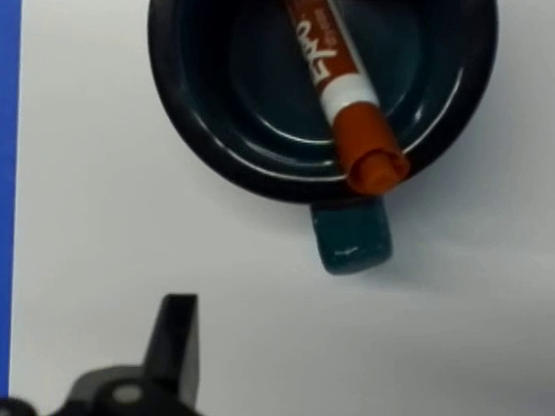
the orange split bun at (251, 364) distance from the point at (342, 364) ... can't see any orange split bun
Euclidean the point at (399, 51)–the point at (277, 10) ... 2 in
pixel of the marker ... (348, 82)
